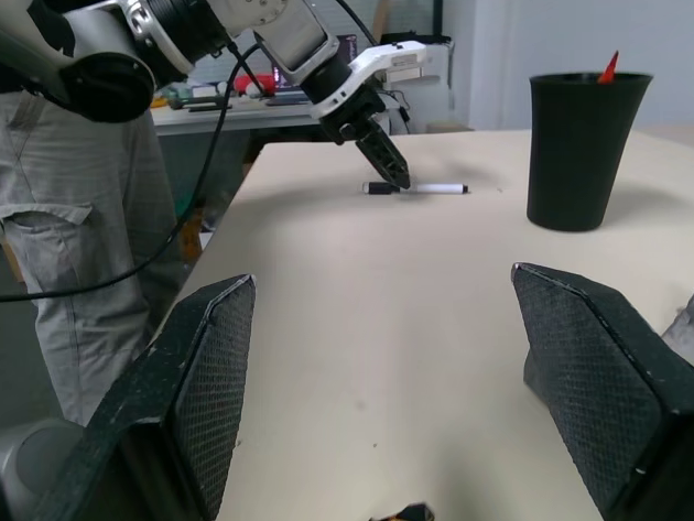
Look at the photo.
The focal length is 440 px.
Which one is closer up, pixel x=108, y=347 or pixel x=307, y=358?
pixel x=307, y=358
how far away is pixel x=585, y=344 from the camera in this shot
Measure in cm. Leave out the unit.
7.3
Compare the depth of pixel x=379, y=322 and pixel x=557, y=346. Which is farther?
pixel x=379, y=322
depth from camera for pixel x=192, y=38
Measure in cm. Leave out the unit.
33.1
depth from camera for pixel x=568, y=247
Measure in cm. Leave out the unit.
32.4
